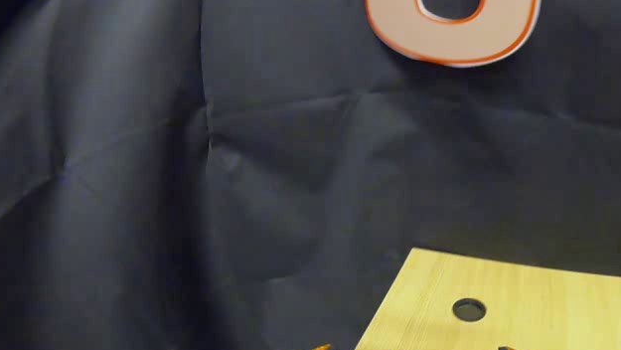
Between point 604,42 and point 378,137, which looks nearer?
point 604,42

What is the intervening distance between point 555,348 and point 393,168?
407mm

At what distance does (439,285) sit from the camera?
0.468 meters

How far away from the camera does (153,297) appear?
0.543 m

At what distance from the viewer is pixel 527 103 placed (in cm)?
33.5

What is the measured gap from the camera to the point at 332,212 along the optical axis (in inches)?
23.31

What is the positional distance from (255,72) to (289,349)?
691 mm

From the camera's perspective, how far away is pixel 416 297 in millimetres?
454

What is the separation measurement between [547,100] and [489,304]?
364mm

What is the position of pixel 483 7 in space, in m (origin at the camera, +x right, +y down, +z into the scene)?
(0.179, -0.242, 0.295)

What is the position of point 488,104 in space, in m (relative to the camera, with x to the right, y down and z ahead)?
(0.228, -0.116, 0.370)

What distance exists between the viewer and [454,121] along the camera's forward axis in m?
0.410

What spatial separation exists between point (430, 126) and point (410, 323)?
33.5cm

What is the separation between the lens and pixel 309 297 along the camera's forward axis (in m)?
0.665

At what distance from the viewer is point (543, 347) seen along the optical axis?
28.5 centimetres

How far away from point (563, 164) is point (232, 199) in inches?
23.52

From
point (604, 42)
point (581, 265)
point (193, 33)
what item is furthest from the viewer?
point (193, 33)

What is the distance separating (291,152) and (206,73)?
0.246 metres

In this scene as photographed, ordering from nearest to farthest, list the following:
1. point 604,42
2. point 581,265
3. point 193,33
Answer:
point 604,42 < point 581,265 < point 193,33

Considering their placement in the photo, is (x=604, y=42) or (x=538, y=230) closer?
(x=604, y=42)

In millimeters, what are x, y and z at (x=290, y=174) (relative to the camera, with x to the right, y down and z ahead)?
(-37, -2, 586)

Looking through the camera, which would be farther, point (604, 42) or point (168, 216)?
point (168, 216)

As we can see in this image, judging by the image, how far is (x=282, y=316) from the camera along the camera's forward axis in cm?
67.9
